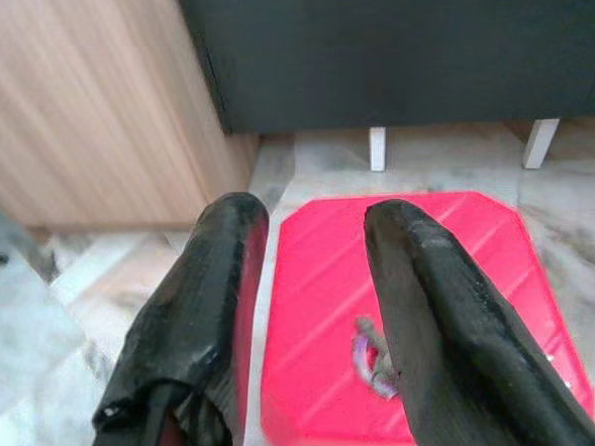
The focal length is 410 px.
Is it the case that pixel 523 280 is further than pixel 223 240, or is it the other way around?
pixel 523 280

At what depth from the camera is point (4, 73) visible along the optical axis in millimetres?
716

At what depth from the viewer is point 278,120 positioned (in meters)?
0.933

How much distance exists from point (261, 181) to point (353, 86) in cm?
44.0

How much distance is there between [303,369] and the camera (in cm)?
35.4

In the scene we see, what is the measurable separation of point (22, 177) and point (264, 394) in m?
0.857

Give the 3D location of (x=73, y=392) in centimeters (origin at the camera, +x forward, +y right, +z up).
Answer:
(84.9, -46.1, -34.8)

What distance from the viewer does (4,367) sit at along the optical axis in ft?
2.987

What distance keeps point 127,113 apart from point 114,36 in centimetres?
14.8

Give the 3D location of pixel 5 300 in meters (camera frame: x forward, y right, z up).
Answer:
(1.032, -0.731, -0.193)

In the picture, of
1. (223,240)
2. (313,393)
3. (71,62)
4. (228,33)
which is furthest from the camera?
(228,33)

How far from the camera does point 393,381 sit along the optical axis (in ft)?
1.083

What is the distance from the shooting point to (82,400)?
0.835 metres

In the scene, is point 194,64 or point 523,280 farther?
point 194,64

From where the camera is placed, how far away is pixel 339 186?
1.138 m

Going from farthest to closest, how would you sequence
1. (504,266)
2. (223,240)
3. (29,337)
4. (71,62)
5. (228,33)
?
1. (29,337)
2. (228,33)
3. (71,62)
4. (504,266)
5. (223,240)

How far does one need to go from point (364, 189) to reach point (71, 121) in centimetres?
70.7

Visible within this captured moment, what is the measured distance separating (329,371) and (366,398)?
3.6 cm

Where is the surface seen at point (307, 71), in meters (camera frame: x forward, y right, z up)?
(0.839, 0.021, 0.314)

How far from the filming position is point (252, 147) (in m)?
1.179

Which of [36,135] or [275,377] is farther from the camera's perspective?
[36,135]

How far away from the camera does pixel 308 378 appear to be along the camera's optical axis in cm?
34.8

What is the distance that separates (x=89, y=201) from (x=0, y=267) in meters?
0.385
